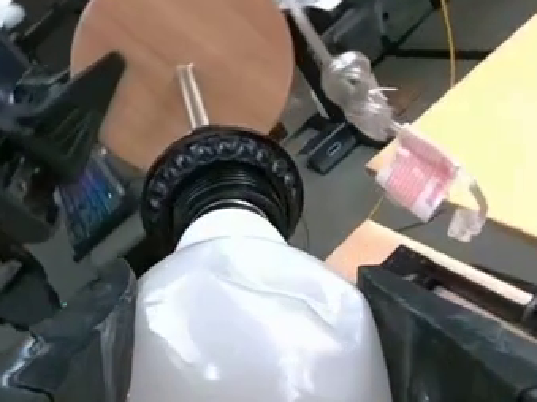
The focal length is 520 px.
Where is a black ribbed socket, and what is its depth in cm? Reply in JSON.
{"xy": [219, 182], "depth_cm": 14.7}
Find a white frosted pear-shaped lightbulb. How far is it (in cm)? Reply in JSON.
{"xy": [249, 348], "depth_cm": 9.2}
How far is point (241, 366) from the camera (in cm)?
9.1
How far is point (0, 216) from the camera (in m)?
0.326
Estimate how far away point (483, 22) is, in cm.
264.1
